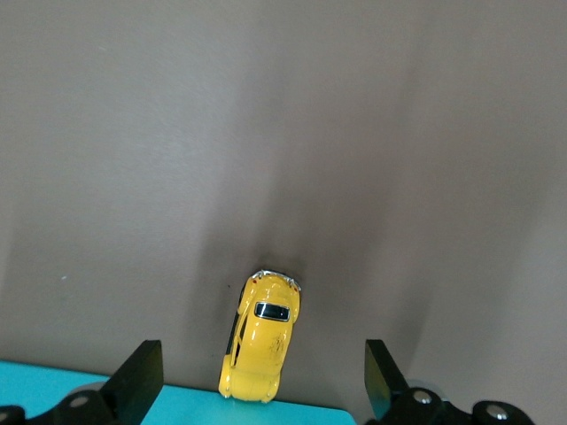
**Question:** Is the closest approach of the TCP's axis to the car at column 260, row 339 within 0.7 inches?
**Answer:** no

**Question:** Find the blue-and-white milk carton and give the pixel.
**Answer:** I don't see the blue-and-white milk carton anywhere in the frame.

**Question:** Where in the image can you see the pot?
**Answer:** I don't see any pot in this image.

